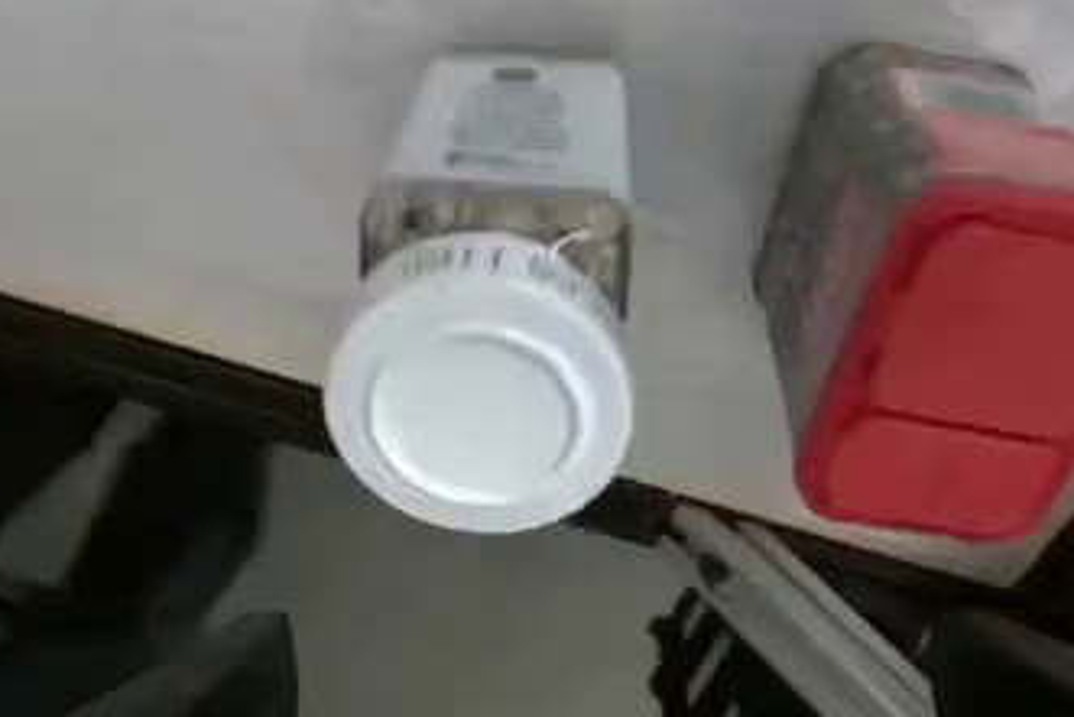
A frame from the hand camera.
the white-topped jar at (491,374) width:
4.0cm
sensor-to-red squarish jar at (962,326) distance:
16.7cm
distance from camera to the white-topped jar at (491,374):
14.9cm
